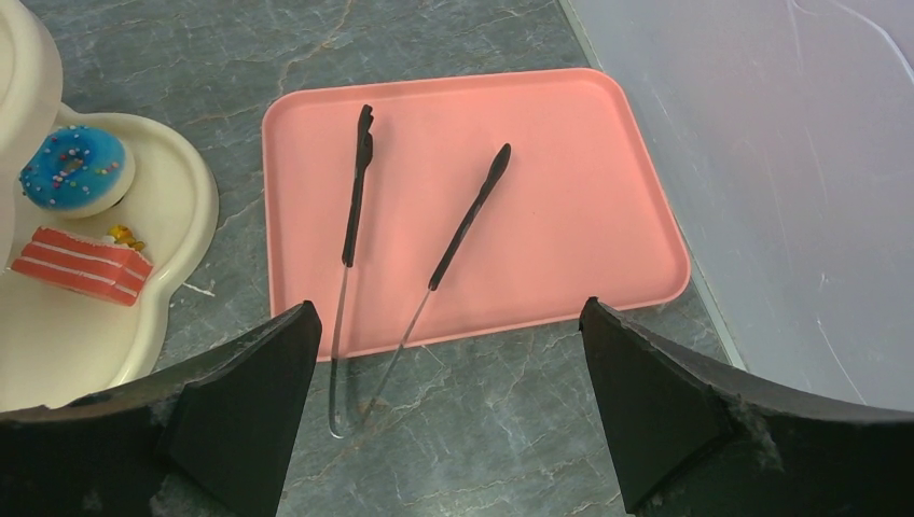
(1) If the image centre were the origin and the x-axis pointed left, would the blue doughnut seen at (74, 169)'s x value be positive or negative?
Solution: Positive.
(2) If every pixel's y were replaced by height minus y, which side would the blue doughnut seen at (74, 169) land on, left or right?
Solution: Left.
